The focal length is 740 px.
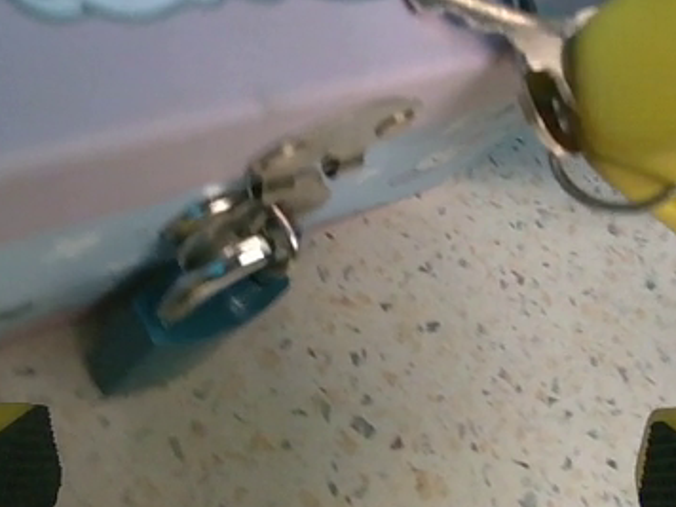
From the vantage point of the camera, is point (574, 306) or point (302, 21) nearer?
point (302, 21)

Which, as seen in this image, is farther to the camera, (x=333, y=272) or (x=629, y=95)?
(x=333, y=272)

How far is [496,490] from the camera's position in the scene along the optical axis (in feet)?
0.493

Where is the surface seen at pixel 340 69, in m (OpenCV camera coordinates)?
(0.000, -0.017, 0.066)

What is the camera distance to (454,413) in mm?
152

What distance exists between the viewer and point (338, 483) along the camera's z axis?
134 mm

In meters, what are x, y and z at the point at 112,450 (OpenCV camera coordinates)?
(-0.034, 0.030, 0.116)

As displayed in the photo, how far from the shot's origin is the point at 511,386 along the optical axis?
0.162 metres

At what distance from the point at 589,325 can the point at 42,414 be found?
132 mm

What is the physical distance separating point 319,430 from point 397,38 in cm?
8.3

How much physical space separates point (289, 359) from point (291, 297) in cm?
1.2

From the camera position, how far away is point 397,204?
0.164 meters

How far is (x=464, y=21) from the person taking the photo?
76mm

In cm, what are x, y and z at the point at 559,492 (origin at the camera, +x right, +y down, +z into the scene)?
(4.6, 4.9, 15.8)

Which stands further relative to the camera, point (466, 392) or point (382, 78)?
point (466, 392)

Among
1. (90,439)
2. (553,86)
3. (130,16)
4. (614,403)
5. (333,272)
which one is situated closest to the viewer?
(130,16)

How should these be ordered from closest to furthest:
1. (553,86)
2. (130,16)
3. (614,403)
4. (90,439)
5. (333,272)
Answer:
(130,16)
(553,86)
(90,439)
(333,272)
(614,403)

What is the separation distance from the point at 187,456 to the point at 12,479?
0.127ft

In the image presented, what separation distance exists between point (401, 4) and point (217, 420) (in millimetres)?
80

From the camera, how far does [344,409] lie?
0.457ft

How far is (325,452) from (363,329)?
0.083ft

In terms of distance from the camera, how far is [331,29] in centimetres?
6.7

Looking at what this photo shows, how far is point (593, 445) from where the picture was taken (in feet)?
0.552
